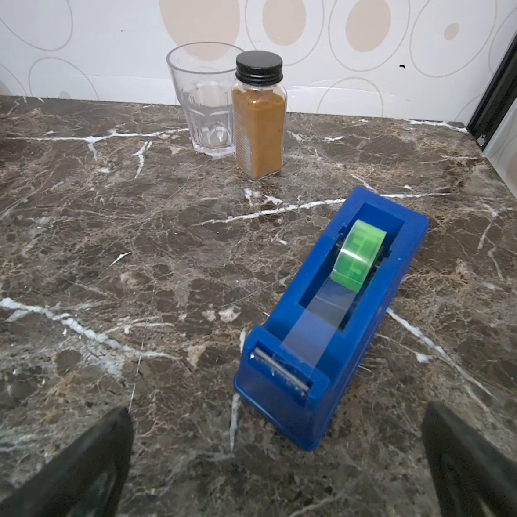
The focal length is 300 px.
Is a finger opening of 6 centimetres wide enough for the black lid?
A) Yes
B) No
-> A) Yes
To bring the black lid to the green roll, should the robot move it toward the left or the right side of the image?
A) left
B) right
-> B) right
Hey, can you tell me whether the green roll is closer to the camera or farther from it than the black lid?
A) farther
B) closer
-> B) closer
To get the black lid onto the green roll, is the required image direction down or up?
A) down
B) up
-> A) down
